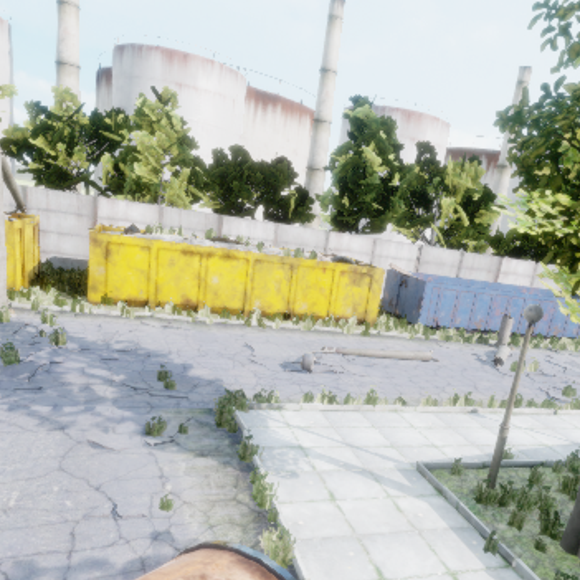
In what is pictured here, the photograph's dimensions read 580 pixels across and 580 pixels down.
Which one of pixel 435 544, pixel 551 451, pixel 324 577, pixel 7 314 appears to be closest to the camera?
pixel 324 577

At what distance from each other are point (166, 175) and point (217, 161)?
25712mm

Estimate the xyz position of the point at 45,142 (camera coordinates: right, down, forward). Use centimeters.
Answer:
(-1195, -696, 2959)

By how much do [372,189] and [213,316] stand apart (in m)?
13.6

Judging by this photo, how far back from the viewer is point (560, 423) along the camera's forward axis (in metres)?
13.2

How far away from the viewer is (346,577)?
6.17 meters

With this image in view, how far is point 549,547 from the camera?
719 cm

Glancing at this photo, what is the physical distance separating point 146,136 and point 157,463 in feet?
75.4

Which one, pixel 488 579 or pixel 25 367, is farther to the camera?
pixel 25 367

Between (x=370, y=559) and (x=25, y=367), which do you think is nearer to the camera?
(x=370, y=559)

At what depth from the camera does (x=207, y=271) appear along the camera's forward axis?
21.7 metres

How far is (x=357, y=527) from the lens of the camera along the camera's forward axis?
7325 mm

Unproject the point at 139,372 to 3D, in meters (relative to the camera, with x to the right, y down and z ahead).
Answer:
(-3.62, 2.12, 13.31)

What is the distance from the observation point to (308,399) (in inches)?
487

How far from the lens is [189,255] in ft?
70.2

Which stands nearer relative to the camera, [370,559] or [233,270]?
[370,559]

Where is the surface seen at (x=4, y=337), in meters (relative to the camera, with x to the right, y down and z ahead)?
(-7.52, 1.42, 15.04)

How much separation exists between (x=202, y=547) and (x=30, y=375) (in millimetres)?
9900

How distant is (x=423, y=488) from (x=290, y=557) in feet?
11.3

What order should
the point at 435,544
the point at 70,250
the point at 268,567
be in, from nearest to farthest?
the point at 268,567
the point at 435,544
the point at 70,250

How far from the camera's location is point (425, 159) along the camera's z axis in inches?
1401

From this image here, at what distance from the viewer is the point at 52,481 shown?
7.92 metres

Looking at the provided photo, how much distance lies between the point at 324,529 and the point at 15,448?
5.26 m
